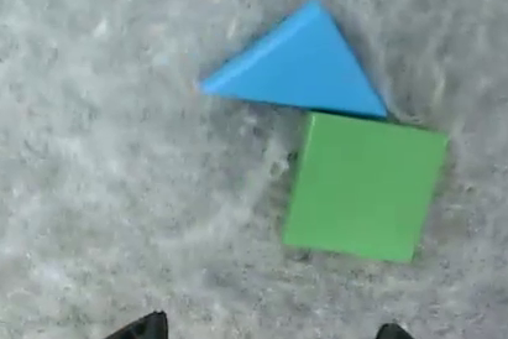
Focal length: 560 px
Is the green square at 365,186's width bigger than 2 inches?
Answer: no
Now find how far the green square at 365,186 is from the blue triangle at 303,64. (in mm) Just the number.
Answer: 36
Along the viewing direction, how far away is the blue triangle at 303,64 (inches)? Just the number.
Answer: 5.5
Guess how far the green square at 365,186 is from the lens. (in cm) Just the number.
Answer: 14.9
